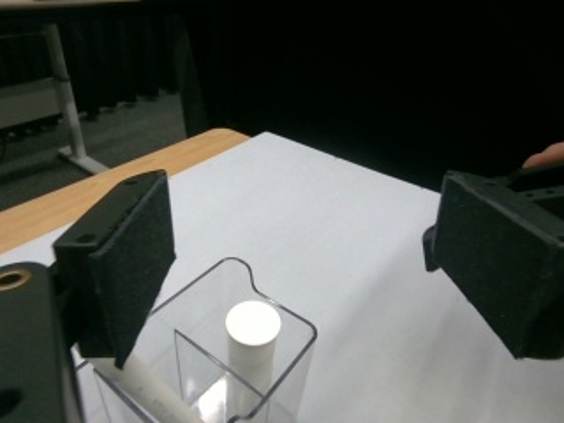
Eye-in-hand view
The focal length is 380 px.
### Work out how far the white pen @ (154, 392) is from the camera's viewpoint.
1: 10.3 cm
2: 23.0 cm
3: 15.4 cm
3: 15.4 cm

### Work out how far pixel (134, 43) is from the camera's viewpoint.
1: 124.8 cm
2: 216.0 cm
2: 216.0 cm

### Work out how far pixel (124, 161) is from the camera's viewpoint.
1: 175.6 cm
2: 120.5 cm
1: 175.6 cm

